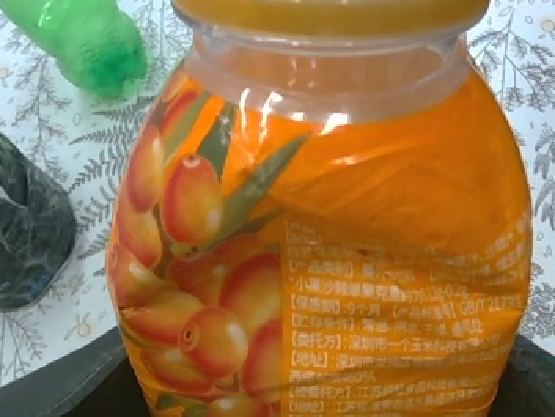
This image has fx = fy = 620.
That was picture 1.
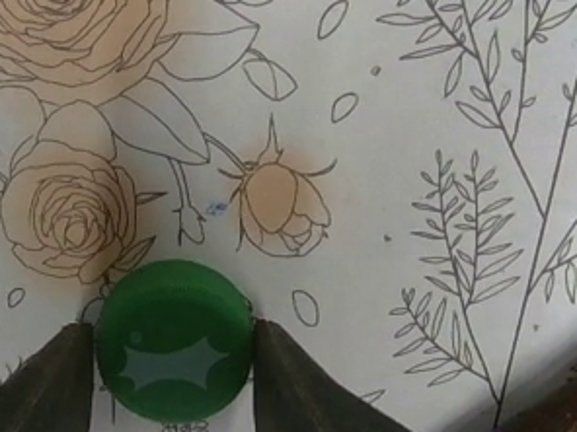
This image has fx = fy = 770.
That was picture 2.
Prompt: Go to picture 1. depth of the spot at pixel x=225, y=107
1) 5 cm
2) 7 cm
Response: 2

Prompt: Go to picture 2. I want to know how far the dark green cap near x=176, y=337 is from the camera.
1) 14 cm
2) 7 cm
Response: 1

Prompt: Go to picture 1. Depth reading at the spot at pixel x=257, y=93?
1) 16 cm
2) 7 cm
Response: 2

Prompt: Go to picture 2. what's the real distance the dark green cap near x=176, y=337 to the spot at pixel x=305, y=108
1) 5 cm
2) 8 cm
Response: 1

